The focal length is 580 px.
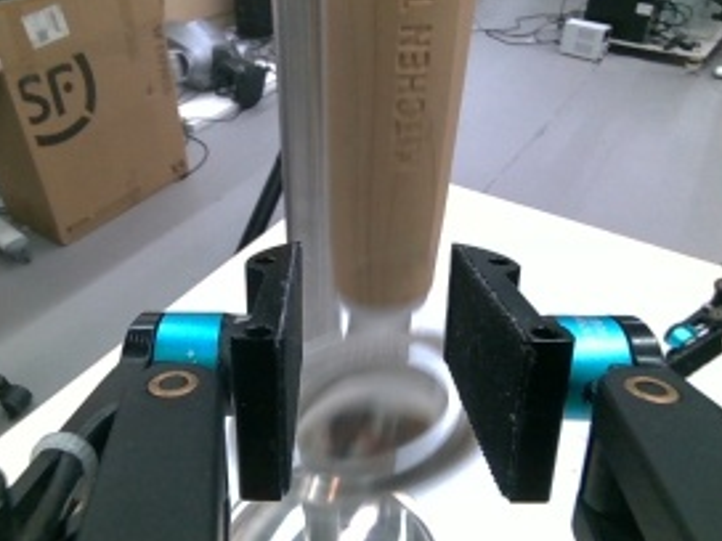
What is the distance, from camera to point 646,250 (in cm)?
62.4

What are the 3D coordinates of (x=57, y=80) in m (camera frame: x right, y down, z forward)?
(-0.783, -0.489, 1.412)

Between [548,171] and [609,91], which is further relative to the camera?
[609,91]

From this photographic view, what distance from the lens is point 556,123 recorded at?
243.1cm

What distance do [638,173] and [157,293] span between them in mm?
1688

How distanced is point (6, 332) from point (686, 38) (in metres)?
3.407

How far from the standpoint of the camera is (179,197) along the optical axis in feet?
6.066

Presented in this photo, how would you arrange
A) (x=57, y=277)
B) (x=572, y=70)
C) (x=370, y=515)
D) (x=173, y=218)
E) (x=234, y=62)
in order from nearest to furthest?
(x=370, y=515), (x=57, y=277), (x=173, y=218), (x=234, y=62), (x=572, y=70)

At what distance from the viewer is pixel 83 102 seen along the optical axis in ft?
4.915

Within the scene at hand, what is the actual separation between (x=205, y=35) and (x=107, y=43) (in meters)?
1.011

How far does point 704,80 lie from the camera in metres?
2.898

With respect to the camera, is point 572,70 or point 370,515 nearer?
point 370,515

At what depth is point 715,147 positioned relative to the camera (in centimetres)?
230.8

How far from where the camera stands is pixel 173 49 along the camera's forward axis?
2364mm

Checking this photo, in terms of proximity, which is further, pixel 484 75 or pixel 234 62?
pixel 484 75

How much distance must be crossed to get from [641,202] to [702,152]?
53.6 cm

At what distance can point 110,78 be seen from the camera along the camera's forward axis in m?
1.545

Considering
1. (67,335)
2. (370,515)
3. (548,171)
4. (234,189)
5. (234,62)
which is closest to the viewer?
(370,515)

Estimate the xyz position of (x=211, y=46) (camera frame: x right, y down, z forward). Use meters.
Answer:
(-0.648, -0.967, 2.416)

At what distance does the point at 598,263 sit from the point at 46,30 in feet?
4.528

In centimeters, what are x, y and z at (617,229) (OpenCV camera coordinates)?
(78.2, -12.7, 182.2)

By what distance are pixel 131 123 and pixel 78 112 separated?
19.0 cm

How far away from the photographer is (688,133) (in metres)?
2.388
